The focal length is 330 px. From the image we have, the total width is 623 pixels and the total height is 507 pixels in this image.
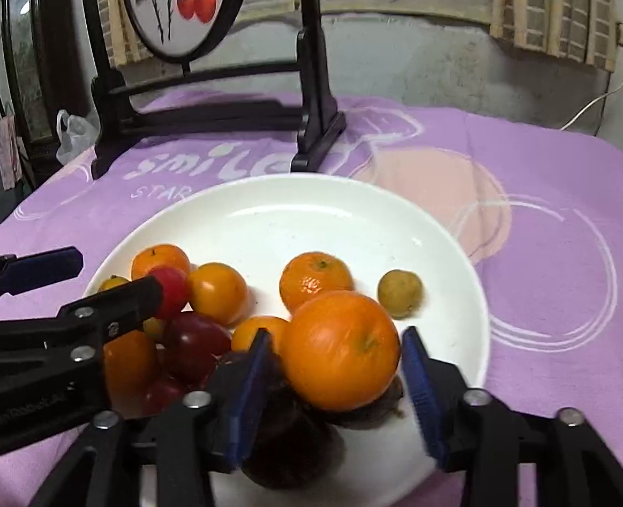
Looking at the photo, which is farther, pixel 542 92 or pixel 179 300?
pixel 542 92

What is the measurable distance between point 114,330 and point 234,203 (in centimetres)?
17.4

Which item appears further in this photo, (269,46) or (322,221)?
(269,46)

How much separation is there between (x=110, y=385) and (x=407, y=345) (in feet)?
0.507

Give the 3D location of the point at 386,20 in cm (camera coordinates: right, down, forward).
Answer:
(18.8, -63.2, 71.3)

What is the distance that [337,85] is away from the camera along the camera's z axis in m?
0.896

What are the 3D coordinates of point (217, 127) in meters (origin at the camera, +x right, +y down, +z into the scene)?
(-0.120, -0.157, 0.382)

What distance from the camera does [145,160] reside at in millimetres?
411

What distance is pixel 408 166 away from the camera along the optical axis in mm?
296

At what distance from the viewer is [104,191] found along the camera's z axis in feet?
1.177

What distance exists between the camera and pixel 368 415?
14.0cm

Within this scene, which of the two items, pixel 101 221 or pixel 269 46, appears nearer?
pixel 101 221

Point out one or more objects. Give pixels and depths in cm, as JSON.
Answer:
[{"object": "plate", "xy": [290, 218], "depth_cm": 25.7}, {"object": "dark fruits", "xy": [290, 449], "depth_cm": 11.9}, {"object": "big orange", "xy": [340, 350], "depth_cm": 9.3}]

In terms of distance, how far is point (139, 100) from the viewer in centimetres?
111.1

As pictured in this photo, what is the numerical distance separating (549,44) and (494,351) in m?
0.708

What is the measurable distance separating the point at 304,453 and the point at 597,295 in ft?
0.702

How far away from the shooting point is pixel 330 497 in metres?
0.109

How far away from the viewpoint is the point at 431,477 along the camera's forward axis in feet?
0.403
